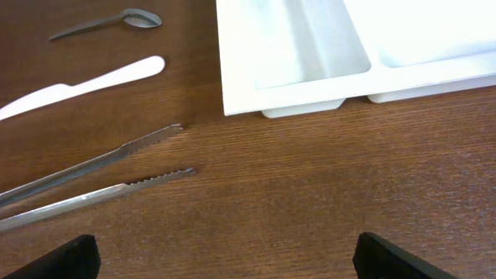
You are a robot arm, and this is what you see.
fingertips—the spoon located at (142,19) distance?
275 millimeters in a straight line.
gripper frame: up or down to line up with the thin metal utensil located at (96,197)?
It's down in the gripper's frame.
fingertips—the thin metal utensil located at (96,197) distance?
146 millimeters in a straight line.
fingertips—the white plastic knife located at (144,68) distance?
211 millimeters in a straight line.
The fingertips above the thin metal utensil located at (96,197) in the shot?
No.
